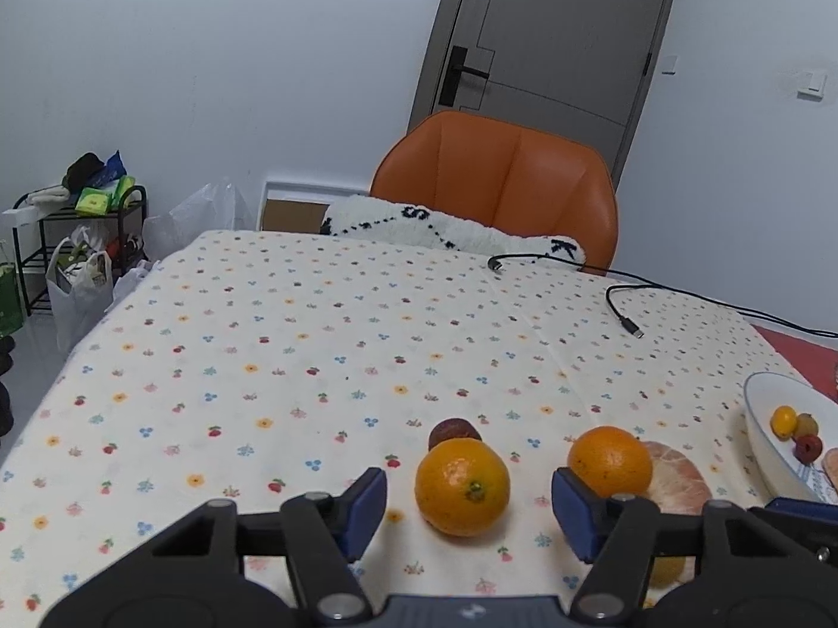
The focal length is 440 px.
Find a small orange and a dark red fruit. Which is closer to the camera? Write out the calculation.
Small orange: pixel (461, 488), depth ~ 16.1 cm
Dark red fruit: pixel (809, 447), depth ~ 27.2 cm
Compare the depths: 16.1 < 27.2
Answer: small orange
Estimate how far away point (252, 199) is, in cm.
143.5
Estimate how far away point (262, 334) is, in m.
0.262
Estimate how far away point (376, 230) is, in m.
0.718
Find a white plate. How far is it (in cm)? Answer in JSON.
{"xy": [769, 391], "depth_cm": 31.5}
